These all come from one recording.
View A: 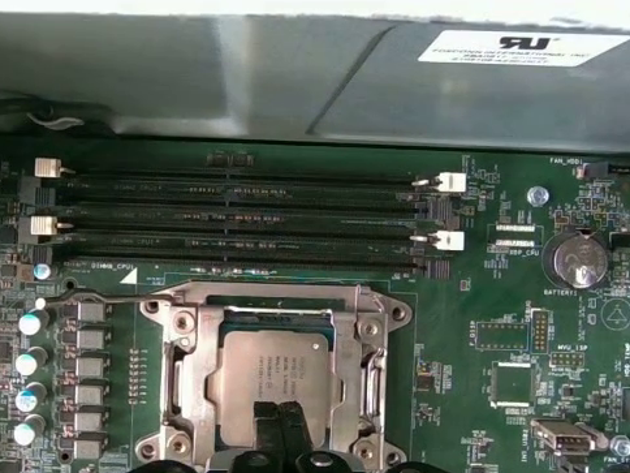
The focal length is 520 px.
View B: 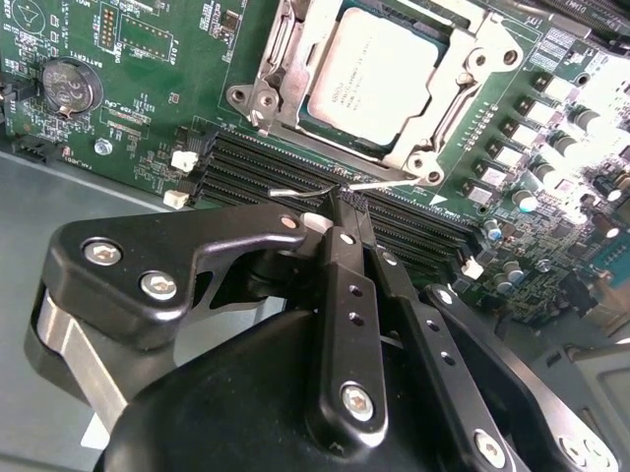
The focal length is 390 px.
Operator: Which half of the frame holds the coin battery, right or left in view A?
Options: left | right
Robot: right
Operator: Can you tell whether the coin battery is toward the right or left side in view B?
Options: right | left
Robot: left
